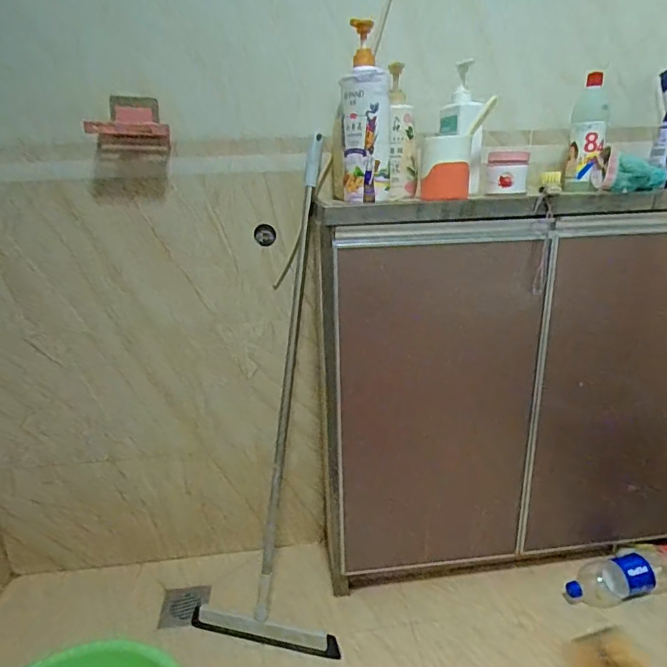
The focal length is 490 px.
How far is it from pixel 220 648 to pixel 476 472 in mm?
590

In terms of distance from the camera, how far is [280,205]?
0.935 metres

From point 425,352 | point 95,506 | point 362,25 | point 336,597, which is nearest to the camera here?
point 362,25

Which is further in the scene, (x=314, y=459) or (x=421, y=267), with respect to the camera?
(x=314, y=459)

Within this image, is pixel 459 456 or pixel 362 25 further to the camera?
pixel 459 456

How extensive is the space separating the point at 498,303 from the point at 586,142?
1.038 feet

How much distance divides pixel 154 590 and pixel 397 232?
3.105ft

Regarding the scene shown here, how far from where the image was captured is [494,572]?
1057 millimetres

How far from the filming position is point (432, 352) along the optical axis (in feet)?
2.920

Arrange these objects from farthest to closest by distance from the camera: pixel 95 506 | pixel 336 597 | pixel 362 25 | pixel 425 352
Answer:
pixel 95 506 > pixel 336 597 > pixel 425 352 > pixel 362 25

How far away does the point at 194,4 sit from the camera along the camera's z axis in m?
0.834

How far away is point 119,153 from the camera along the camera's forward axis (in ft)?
2.807

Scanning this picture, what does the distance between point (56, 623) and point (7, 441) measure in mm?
415

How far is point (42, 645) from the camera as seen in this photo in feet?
3.418

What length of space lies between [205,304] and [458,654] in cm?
81.8

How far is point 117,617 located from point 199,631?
25.6cm

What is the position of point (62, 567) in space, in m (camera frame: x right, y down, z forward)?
(-0.619, 0.533, 1.107)

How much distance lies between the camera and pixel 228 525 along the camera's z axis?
1139mm

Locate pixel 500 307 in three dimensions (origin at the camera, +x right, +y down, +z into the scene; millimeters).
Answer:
(297, -47, 864)

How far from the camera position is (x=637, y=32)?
0.897 m

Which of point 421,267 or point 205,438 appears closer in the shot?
point 421,267

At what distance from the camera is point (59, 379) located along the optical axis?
1.007 meters

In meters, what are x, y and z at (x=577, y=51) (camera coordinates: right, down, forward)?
(0.464, -0.536, 0.922)
